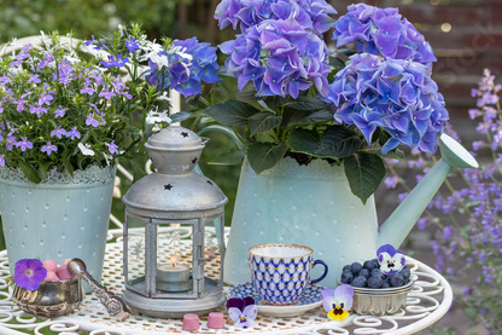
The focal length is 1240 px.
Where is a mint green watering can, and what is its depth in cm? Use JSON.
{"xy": [325, 212], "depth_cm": 141.1}
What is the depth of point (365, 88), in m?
1.316
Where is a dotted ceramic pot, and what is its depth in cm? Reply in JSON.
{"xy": [57, 215], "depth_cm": 138.3}
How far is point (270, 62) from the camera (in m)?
1.324
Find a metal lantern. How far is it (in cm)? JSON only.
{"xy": [174, 232], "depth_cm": 143.6}
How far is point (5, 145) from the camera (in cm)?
135.7
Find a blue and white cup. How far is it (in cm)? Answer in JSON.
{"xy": [282, 272], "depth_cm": 133.7}
